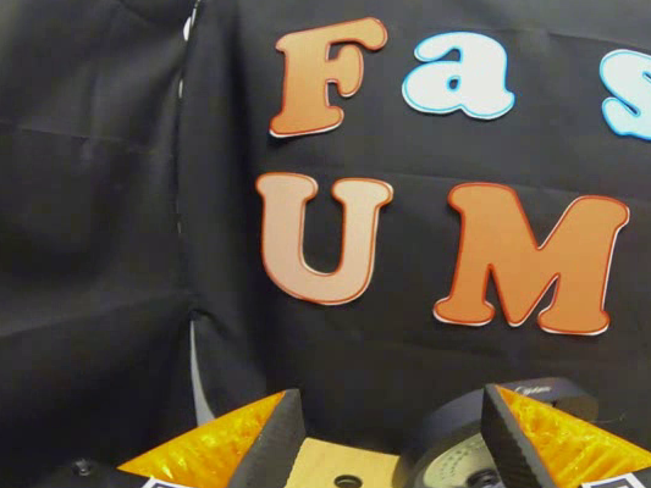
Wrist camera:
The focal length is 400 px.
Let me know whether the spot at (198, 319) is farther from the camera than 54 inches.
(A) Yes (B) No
(B) No

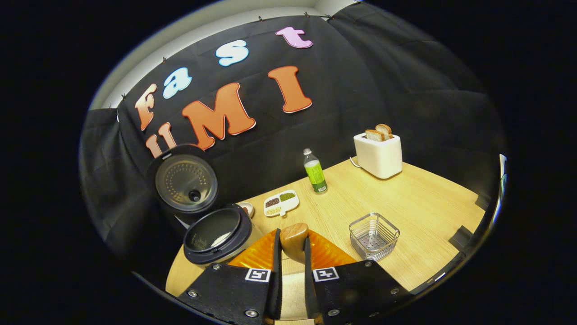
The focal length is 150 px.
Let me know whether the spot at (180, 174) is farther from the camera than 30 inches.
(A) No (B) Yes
(A) No

